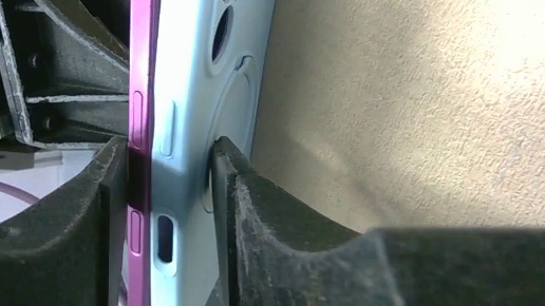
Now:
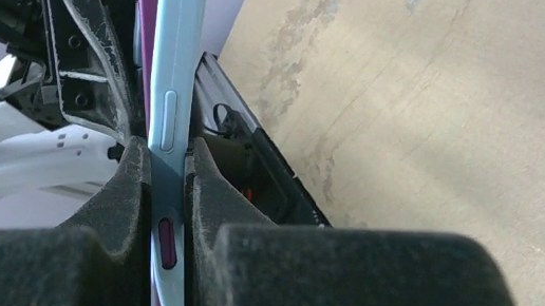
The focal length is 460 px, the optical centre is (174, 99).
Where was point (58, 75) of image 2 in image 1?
moved
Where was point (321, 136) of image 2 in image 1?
hidden
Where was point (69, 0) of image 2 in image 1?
moved
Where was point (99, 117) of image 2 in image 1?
moved
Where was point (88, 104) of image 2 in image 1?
moved
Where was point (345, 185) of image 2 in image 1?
hidden
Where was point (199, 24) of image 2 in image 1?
moved
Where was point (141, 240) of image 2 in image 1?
on the gripper
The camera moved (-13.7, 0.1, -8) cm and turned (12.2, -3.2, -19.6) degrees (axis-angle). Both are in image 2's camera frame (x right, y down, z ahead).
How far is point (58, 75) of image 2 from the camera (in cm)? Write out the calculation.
In image 1: it moved, so can't triangulate
Estimated depth: about 23.4 cm
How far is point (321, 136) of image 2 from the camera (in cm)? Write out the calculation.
In image 1: hidden, so can't triangulate
Estimated depth: about 41.4 cm
